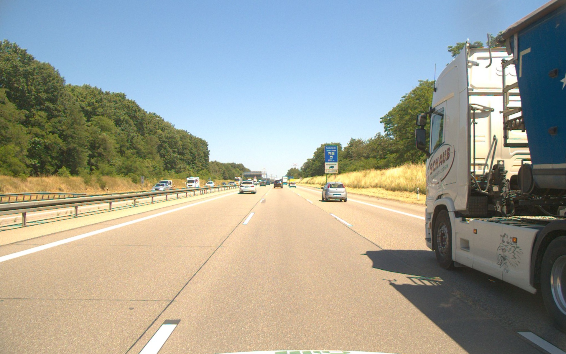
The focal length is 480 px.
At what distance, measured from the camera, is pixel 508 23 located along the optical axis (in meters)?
6.92

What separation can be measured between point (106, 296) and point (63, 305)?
55 centimetres

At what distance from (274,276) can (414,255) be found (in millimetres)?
3789

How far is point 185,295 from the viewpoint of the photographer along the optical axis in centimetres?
643

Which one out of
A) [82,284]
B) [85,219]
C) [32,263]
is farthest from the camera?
[85,219]

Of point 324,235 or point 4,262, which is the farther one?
point 324,235

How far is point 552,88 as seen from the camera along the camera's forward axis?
5843mm

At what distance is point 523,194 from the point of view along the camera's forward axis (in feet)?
22.2

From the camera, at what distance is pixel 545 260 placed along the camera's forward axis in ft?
17.6

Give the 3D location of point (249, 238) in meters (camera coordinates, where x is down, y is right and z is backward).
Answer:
(1.64, -1.03, -12.74)

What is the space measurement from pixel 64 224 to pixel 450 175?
1320 cm

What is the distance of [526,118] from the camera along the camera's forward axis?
270 inches

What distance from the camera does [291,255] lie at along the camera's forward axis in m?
9.93

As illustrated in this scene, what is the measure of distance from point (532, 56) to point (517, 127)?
3.17 ft

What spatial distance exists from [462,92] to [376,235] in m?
6.33

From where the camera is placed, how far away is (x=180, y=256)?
31.6 ft

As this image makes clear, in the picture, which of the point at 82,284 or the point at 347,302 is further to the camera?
the point at 82,284

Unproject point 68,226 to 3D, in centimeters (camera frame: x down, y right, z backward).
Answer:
(163, -720, -1561)

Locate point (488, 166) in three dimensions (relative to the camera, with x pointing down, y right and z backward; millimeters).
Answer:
(-102, 2925, -6930)

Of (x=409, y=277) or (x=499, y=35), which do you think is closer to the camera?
(x=499, y=35)

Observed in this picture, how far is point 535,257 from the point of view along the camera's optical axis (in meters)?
5.59

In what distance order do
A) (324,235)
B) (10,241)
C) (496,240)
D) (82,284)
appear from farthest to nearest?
(324,235) → (10,241) → (82,284) → (496,240)

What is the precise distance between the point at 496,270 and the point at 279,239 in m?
6.71
